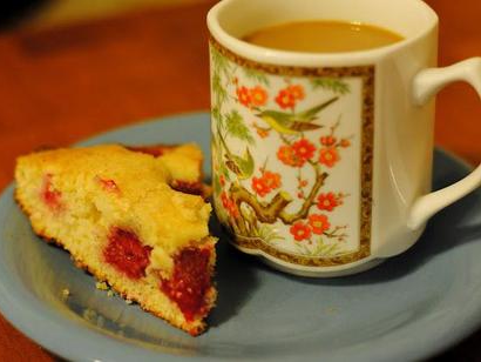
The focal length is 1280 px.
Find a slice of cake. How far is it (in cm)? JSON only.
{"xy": [128, 222], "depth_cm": 48.0}
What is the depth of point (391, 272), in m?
0.499
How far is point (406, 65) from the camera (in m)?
0.456
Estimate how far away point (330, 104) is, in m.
0.452
